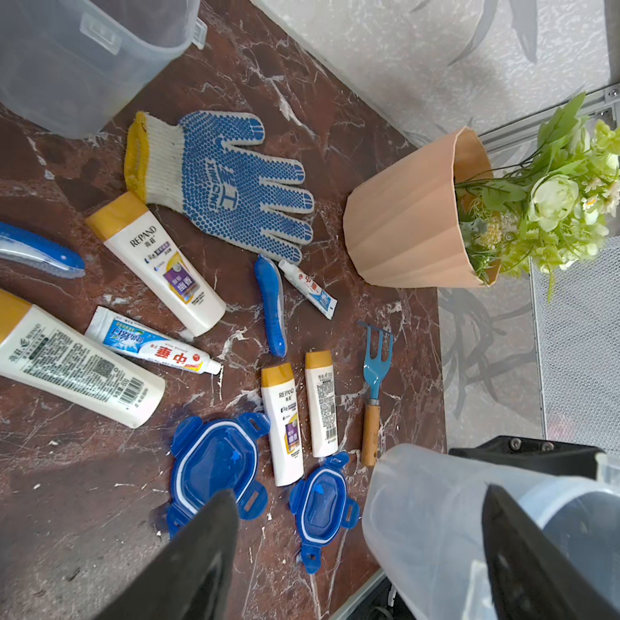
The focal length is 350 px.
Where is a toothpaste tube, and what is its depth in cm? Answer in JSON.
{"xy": [118, 332], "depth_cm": 27.3}
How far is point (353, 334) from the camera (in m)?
0.521
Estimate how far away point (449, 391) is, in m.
0.800
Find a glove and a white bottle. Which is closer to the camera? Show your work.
Glove: at (187, 169), depth ≈ 32.7 cm
White bottle: at (276, 375), depth ≈ 37.2 cm
Depths: 32.7 < 37.2
Answer: glove
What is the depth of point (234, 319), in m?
0.364
